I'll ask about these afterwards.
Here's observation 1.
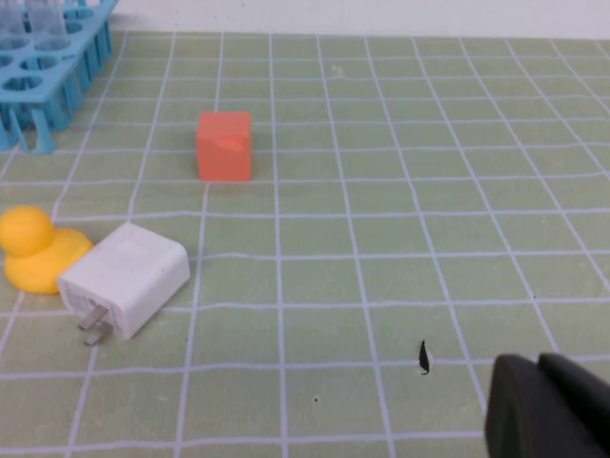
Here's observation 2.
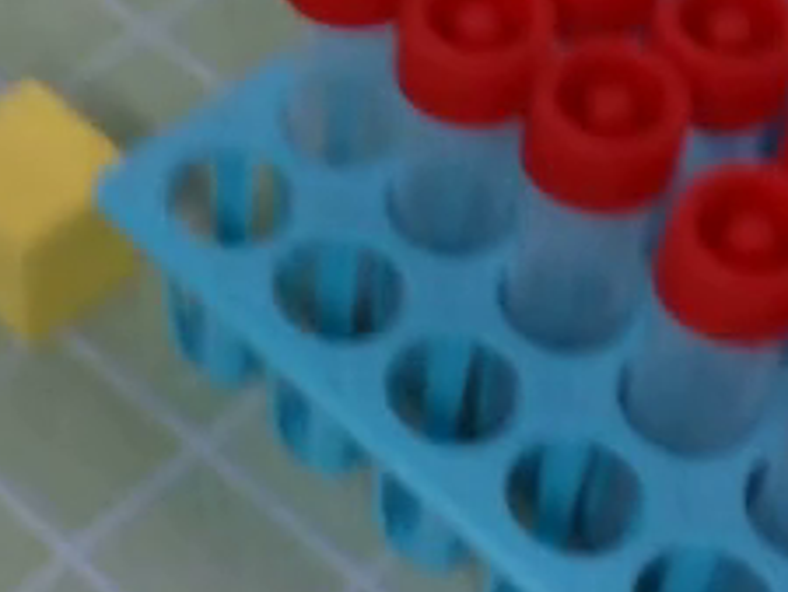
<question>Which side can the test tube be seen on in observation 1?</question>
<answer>Left</answer>
